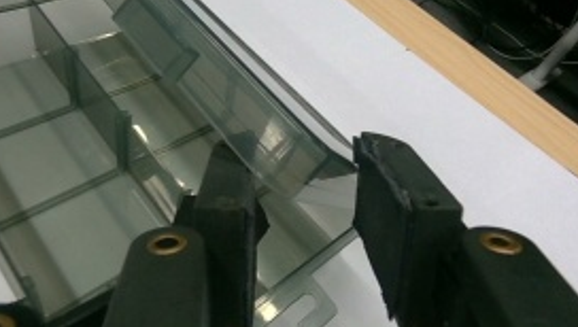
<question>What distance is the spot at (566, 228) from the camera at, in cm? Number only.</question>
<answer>27.8</answer>
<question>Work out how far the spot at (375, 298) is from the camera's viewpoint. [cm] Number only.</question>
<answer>22.0</answer>
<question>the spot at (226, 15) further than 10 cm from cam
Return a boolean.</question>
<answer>true</answer>
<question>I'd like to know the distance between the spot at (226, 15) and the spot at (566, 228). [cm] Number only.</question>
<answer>25.6</answer>
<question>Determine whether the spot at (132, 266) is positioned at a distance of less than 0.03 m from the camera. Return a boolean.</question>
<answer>false</answer>
